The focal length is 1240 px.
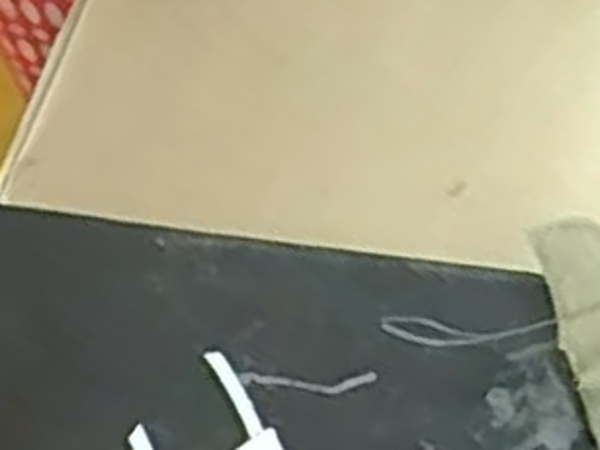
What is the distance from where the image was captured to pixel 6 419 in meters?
0.30

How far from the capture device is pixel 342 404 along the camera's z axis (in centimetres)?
28.8

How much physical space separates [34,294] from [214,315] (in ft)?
0.15

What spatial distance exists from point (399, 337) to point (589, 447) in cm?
5.2

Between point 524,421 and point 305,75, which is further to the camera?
point 305,75

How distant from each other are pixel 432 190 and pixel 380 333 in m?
0.07

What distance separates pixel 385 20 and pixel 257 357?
13.7 centimetres

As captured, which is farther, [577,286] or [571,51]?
[571,51]

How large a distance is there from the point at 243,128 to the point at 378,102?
4.1 centimetres

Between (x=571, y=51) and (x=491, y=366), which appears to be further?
(x=571, y=51)

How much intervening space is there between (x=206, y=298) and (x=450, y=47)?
0.12m

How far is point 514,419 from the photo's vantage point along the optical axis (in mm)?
281

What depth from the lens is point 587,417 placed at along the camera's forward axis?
0.903ft

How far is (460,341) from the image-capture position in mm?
293

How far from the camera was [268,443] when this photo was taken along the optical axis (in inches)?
11.16

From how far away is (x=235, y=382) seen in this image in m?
0.29

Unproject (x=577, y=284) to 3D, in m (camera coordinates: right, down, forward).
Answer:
(0.063, 0.013, 0.276)

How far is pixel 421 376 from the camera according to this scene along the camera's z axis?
0.948 ft

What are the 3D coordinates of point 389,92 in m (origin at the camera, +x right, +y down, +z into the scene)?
(0.027, -0.040, 0.373)

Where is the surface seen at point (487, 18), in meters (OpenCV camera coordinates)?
(0.059, -0.065, 0.388)

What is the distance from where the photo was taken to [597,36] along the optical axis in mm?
379
